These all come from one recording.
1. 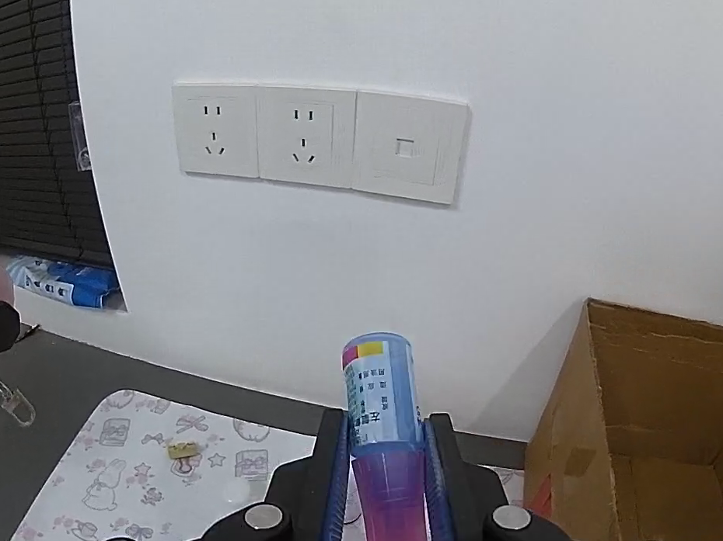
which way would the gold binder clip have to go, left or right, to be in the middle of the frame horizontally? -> Right
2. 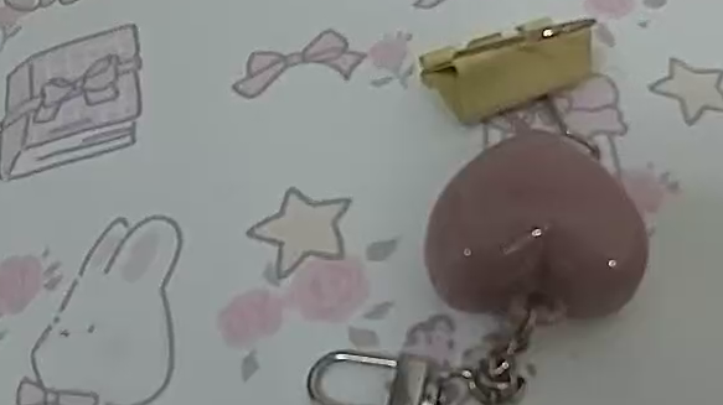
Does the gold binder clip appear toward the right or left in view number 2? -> Right
